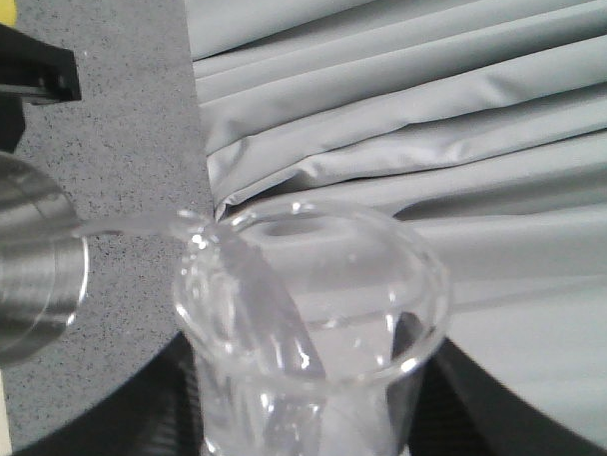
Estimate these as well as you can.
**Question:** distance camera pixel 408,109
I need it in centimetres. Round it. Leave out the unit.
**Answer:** 52

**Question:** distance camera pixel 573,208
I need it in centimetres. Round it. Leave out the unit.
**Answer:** 52

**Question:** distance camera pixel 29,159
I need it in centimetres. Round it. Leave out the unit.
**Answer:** 36

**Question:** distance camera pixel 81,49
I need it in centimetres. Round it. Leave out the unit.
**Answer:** 42

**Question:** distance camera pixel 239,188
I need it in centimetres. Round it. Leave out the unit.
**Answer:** 60

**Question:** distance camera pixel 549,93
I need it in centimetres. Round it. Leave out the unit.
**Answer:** 51

